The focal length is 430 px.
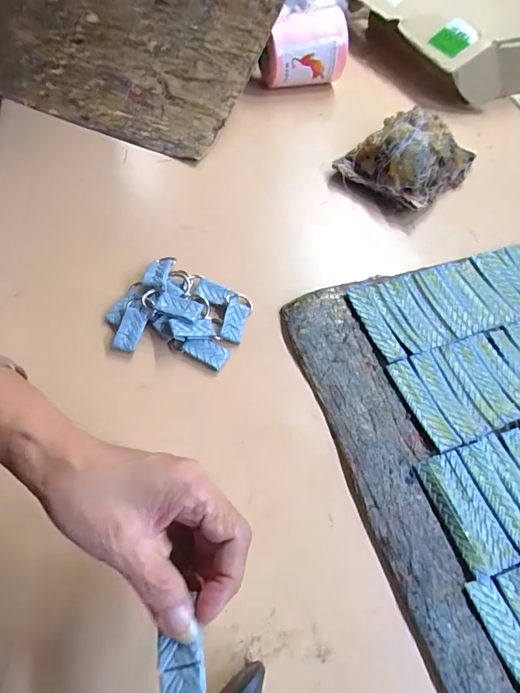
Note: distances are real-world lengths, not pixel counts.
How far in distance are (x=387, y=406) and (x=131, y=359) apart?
0.675ft

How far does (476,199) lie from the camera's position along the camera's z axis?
19.71 inches

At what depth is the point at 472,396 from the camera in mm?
337

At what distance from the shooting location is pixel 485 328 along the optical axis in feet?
1.224

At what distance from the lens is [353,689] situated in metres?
0.239

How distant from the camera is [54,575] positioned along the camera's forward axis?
0.857 ft

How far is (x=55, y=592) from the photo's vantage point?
25.8 cm

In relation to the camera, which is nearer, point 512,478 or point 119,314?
point 512,478

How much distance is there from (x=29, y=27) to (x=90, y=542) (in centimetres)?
67.9

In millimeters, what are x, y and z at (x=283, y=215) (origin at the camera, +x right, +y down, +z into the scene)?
(28, -155, 502)

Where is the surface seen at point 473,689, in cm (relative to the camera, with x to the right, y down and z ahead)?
(12.0, 19.3, 24.0)

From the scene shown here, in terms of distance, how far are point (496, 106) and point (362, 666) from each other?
679 mm

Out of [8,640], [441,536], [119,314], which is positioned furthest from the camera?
[119,314]

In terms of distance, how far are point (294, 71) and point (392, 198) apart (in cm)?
25.0

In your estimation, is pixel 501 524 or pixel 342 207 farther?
pixel 342 207

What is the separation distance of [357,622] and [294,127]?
515 millimetres

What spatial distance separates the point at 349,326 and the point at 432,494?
5.78 inches

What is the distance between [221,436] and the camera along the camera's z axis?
12.45 inches

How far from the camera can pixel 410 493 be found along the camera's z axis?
29.7 cm

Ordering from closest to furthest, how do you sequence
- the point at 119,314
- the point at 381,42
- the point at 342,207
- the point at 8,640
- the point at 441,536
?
the point at 8,640 < the point at 441,536 < the point at 119,314 < the point at 342,207 < the point at 381,42

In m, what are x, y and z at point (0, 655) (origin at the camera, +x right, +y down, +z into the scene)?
(-0.144, 0.171, 0.236)

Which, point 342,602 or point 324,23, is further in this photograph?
point 324,23

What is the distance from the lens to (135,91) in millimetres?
526
